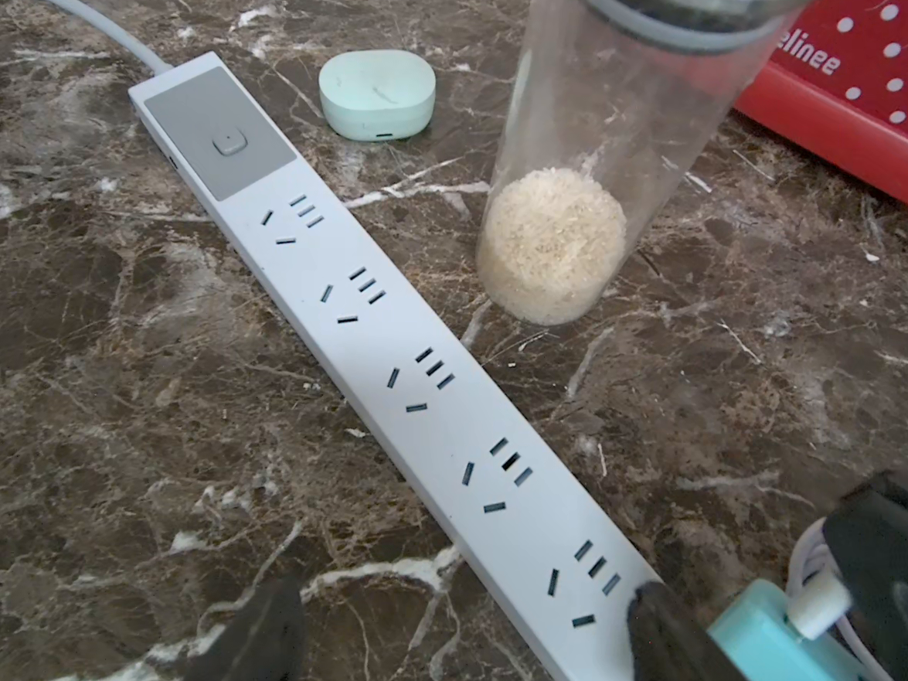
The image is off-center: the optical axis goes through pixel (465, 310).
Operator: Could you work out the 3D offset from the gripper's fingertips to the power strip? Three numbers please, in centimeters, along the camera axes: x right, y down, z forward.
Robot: -3.6, -4.3, 10.2
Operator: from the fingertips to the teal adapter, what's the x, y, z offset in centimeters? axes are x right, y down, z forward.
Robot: 8.0, 3.2, 3.0
